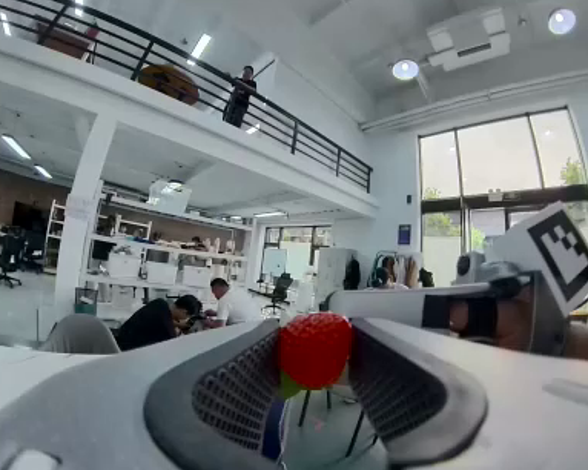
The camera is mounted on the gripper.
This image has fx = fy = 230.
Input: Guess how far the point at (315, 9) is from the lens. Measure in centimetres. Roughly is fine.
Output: 329 cm
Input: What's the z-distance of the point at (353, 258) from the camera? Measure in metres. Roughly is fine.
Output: 5.38 m
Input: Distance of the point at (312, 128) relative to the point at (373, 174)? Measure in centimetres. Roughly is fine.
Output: 224 cm
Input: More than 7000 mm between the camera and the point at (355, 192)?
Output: no
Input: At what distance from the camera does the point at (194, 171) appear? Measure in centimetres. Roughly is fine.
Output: 384 cm
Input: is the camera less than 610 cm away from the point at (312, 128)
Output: yes
